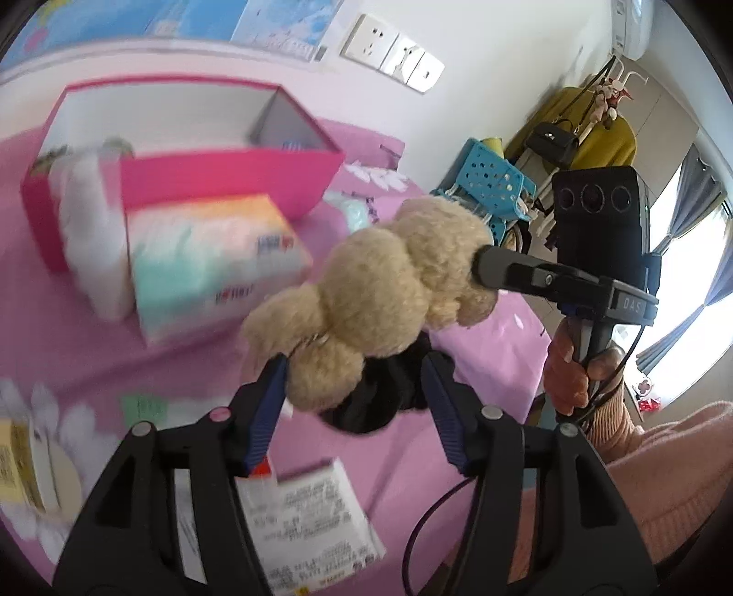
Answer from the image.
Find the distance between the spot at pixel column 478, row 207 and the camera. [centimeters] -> Relative to the camera, the spot at pixel column 478, row 207 sits at a depth of 83 cm.
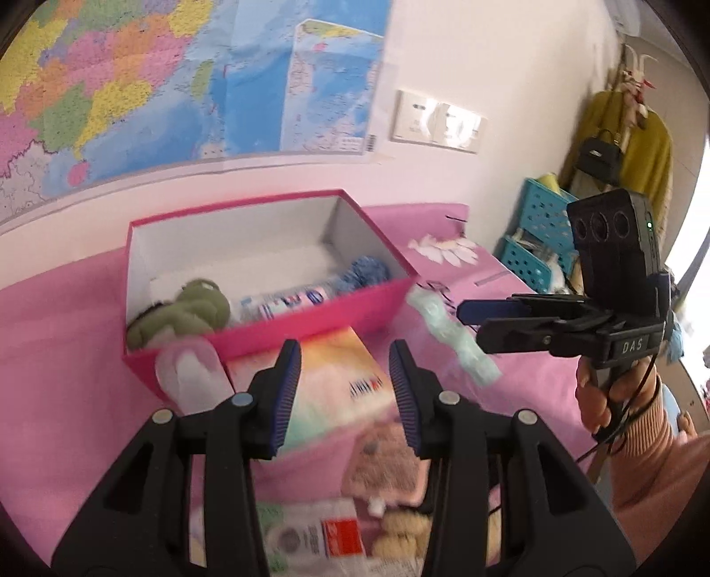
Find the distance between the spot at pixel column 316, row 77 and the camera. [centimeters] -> Relative to the camera, the spot at pixel column 316, row 77 sits at a depth of 27 cm.
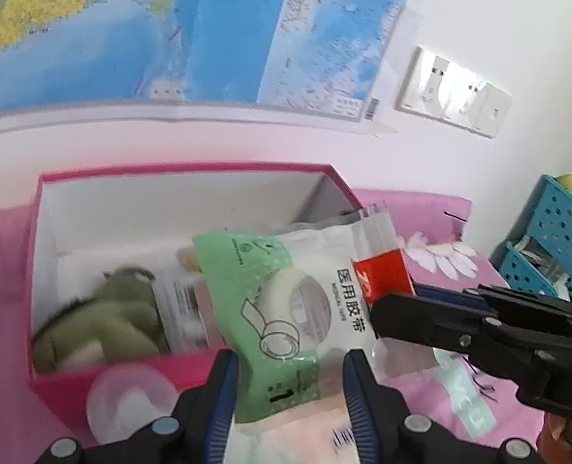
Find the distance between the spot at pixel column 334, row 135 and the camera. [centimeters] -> Relative to the camera, the spot at pixel column 334, row 135 sits at a depth of 39 cm.
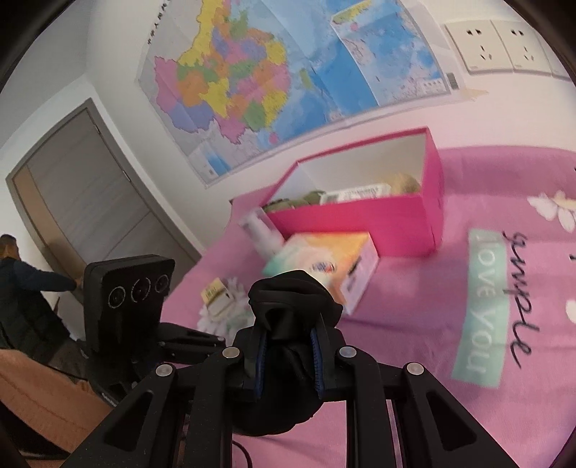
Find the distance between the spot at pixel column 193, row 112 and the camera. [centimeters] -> Relative to the camera, the spot at pixel column 193, row 112 sits at a depth of 56 cm.
